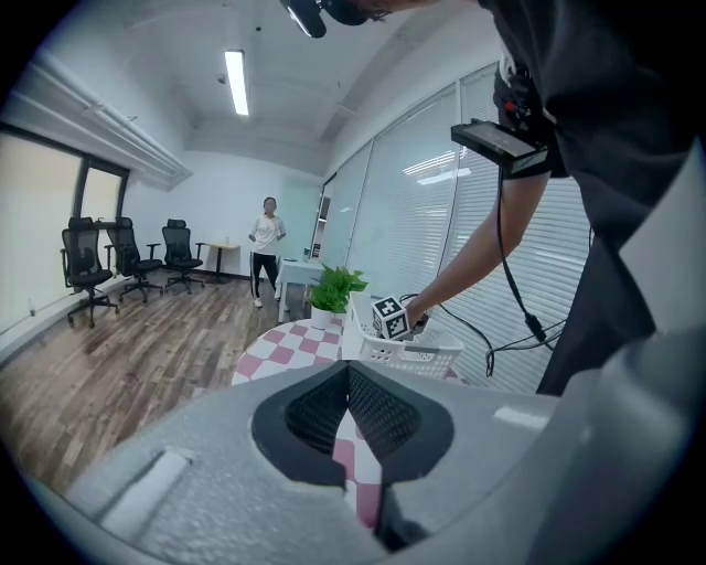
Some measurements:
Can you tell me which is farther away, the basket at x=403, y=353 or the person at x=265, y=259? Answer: The person is farther.
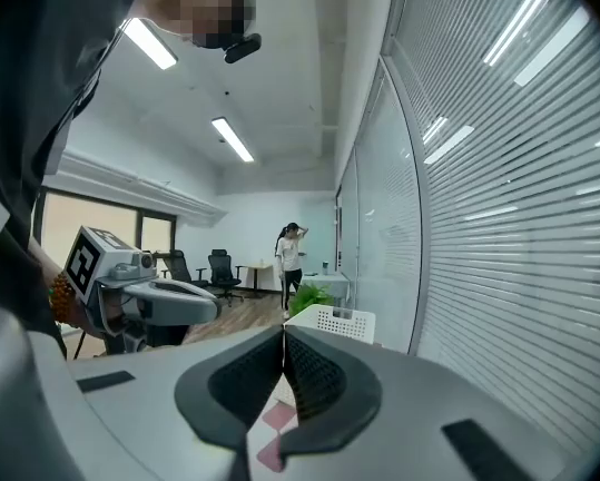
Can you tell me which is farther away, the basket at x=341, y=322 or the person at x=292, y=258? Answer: The person is farther.
